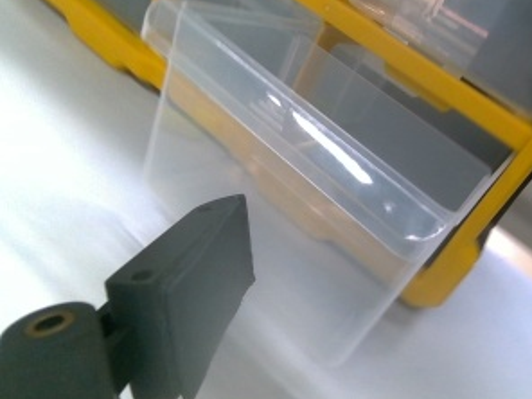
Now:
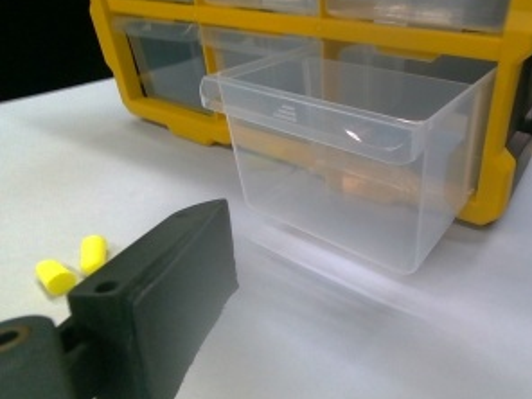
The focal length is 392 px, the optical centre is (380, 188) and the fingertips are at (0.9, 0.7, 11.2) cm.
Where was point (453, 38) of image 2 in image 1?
[480, 101]
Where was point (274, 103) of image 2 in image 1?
[254, 85]
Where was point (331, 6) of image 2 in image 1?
out of view
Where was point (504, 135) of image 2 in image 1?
[483, 227]
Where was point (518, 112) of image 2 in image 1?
[500, 204]
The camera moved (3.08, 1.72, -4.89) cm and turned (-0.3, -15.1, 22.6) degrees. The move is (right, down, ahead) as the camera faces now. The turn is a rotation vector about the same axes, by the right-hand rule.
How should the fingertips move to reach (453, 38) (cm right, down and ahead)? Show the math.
Same point in image 1: (480, 101)
Lens distortion: small
Without the rotation = (480, 101) rotated by (0.3, 15.1, -22.6) degrees = (550, 34)
Shift in x = 550 − 453 = 97 px
Pixels from centre = 550 − 380 = 170 px
Depth = (focal length × move right − pixels from centre × move ahead) ÷ shift = (392 × 3.08 − 170 × (-4.89)) ÷ 97 = (1207.36 − (-831.3)) ÷ 97 = 2038.66 ÷ 97 = 21.0 cm
Right of the camera = (x − centre x) × depth ÷ focal length = (453 − 380) × 21.0 ÷ 392 = 3.9 cm
Down from the camera = (y − centre y) × depth ÷ focal length = (38 − 188) × 21.0 ÷ 392 = -8.0 cm
From the fingertips = (right, down, depth) − fingertips = (3.9, -8.0, 21.0) − (0.9, 0.7, 11.2) = (3.0, -8.7, 9.8) cm
If I closed now, would that point be between the fingertips? no
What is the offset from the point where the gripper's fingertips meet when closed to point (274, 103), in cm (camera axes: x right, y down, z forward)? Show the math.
Same point in image 1: (254, 85)
Lens distortion: small
Without the rotation = (254, 85) rotated by (0.3, 15.1, -22.6) degrees = (331, 123)
Shift in x = 331 − 274 = 57 px
Pixels from centre = 331 − 380 = -49 px
Depth = (focal length × move right − pixels from centre × move ahead) ÷ shift = (392 × 3.08 − (-49) × (-4.89)) ÷ 57 = (1207.36 − 239.61) ÷ 57 = 967.75 ÷ 57 = 17.0 cm
Right of the camera = (x − centre x) × depth ÷ focal length = (274 − 380) × 17.0 ÷ 392 = -4.6 cm
Down from the camera = (y − centre y) × depth ÷ focal length = (103 − 188) × 17.0 ÷ 392 = -3.7 cm
From the fingertips = (right, down, depth) − fingertips = (-4.6, -3.7, 17.0) − (0.9, 0.7, 11.2) = (-5.5, -4.4, 5.8) cm
If I closed now, would that point be between the fingertips? no
